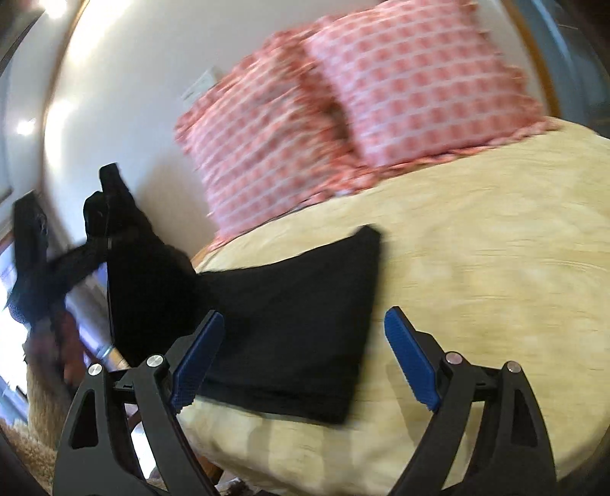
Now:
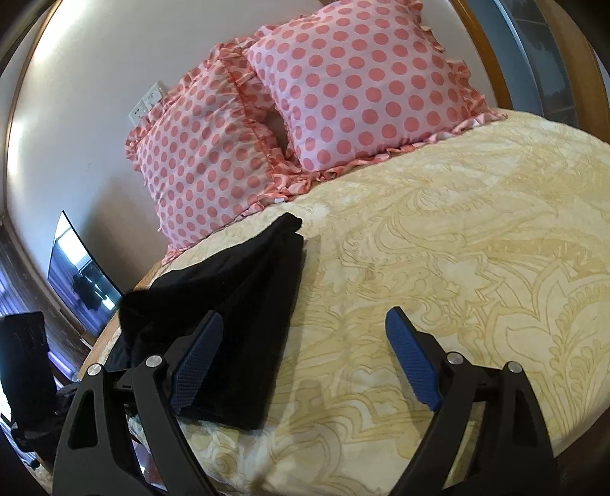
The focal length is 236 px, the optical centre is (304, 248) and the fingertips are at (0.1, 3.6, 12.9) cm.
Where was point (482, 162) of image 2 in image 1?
[547, 172]
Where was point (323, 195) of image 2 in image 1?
[392, 191]
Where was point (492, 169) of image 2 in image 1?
[556, 180]
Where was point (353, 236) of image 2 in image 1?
[432, 235]
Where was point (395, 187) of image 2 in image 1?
[467, 188]
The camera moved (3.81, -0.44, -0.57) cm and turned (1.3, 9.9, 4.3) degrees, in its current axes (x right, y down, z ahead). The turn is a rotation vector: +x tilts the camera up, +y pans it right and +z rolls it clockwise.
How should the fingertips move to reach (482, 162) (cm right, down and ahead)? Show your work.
In image 1: (547, 172)
Lens distortion: too large to triangulate
Estimated depth ≈ 20.4 cm
Right of the camera ≈ 21.0 cm
Down from the camera ≈ -10.2 cm
From the fingertips = (right, down, depth) - fingertips = (21.0, -10.2, 20.4) - (0.1, 3.6, 12.9) = (20.9, -13.8, 7.5) cm
Between the fingers? no
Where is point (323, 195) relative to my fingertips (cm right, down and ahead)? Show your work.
In image 1: (392, 191)
Lens distortion: too large to triangulate
Estimated depth ≈ 36.6 cm
Right of the camera ≈ 2.9 cm
Down from the camera ≈ -8.5 cm
From the fingertips = (right, down, depth) - fingertips = (2.9, -8.5, 36.6) - (0.1, 3.6, 12.9) = (2.8, -12.1, 23.7) cm
Between the fingers? no
